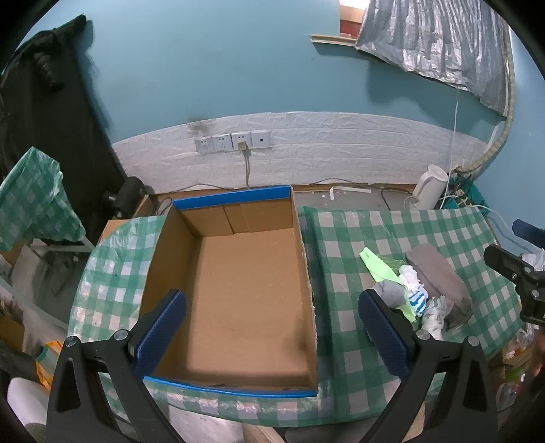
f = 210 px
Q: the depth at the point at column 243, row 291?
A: Roughly 14 inches.
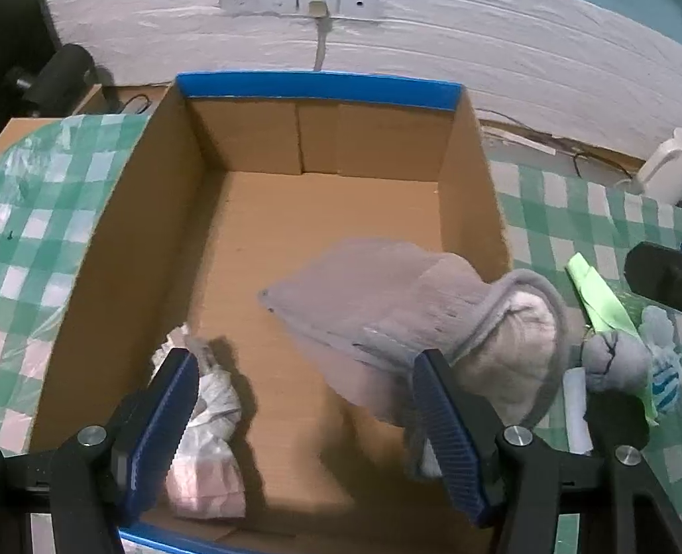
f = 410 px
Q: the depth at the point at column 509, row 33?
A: Roughly 28 inches.
